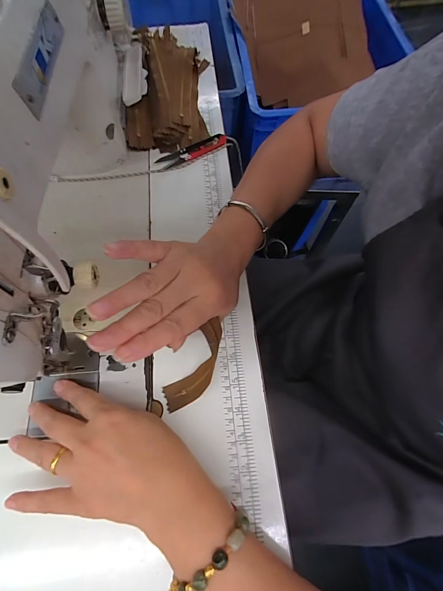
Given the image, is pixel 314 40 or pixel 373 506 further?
pixel 314 40

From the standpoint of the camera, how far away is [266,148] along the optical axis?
1.154 ft

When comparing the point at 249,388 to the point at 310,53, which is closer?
the point at 249,388

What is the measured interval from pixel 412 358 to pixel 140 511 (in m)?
0.243

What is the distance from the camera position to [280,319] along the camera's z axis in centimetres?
51.5

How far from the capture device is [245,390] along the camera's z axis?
298mm

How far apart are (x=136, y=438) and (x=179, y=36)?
0.620 metres

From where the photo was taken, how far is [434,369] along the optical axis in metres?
0.233

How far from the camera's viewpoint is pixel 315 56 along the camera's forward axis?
583 millimetres

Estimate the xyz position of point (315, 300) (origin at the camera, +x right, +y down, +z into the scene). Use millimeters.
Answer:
(157, 9, 512)

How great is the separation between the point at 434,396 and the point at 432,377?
14mm

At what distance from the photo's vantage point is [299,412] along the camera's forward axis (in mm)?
367

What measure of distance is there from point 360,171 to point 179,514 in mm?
355

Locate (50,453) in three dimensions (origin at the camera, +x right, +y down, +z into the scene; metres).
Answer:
(-0.137, 0.126, 0.230)

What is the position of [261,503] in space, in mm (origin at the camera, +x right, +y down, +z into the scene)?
(34, 180, 259)

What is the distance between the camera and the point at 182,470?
227 mm

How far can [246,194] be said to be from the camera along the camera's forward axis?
334 millimetres

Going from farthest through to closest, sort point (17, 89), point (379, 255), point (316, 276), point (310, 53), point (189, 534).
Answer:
point (310, 53), point (316, 276), point (379, 255), point (189, 534), point (17, 89)

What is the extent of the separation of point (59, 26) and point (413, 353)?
38.1 centimetres

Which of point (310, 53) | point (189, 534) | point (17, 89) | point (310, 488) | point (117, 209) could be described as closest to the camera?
point (17, 89)

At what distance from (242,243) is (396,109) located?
0.178 m

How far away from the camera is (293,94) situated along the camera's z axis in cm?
63.3
